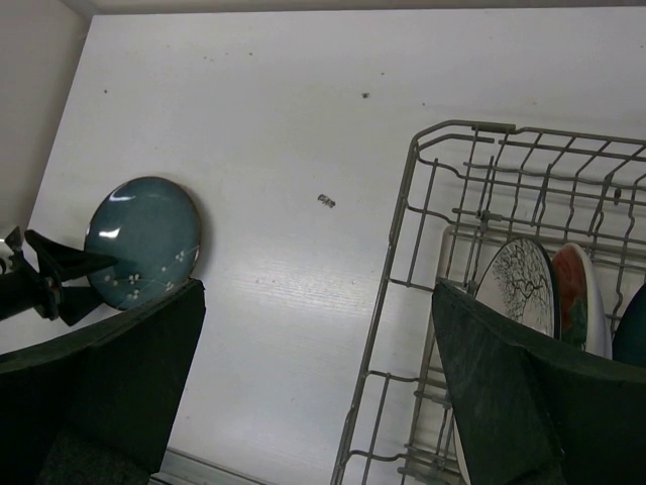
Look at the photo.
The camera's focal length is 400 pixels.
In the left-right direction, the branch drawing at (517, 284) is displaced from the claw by 0.172 metres right.
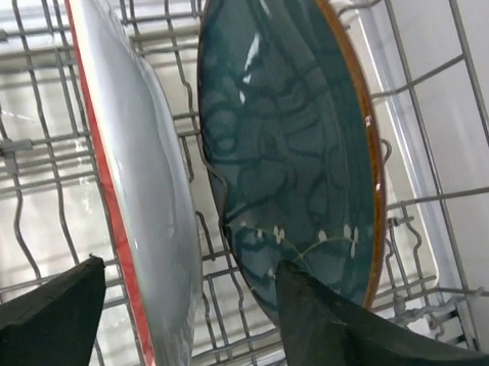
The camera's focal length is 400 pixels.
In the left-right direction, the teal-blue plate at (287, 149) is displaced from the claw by 0.051 metres right.
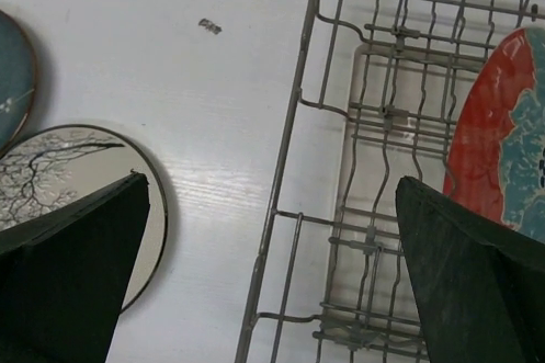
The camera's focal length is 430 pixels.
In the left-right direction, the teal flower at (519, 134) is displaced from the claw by 0.169 metres right.
